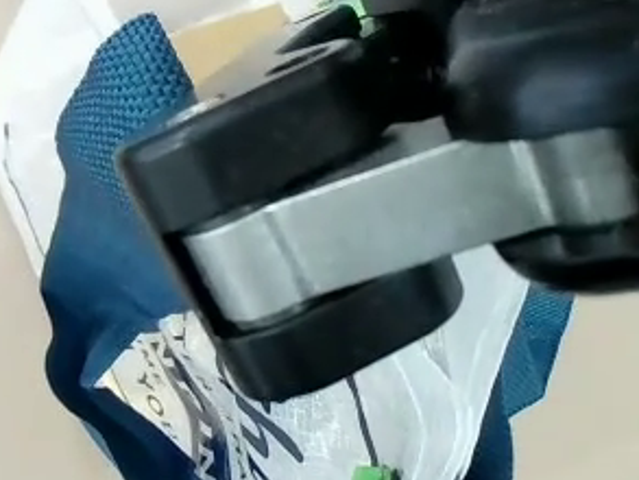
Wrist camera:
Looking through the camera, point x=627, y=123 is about 6 cm away.
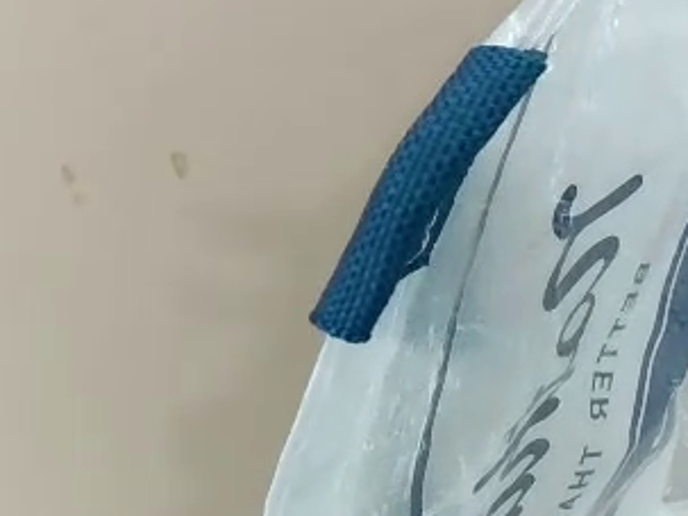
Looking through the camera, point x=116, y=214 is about 38 cm away.
